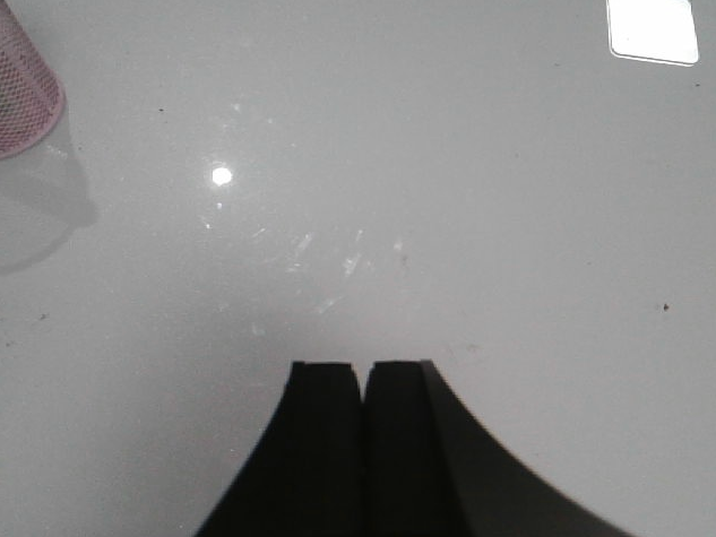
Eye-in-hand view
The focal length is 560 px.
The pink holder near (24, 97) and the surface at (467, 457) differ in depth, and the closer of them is the surface at (467, 457).
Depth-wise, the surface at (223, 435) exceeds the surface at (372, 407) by one hundred eighty-one millimetres.
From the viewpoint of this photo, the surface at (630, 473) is two hundred eighty-four millimetres away.
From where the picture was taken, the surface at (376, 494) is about eighty-one millimetres away.
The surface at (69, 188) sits three hundred thirty-one millimetres from the camera.
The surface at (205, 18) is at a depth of three hundred eighty-seven millimetres.
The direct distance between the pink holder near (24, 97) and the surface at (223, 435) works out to two hundred twenty-three millimetres.
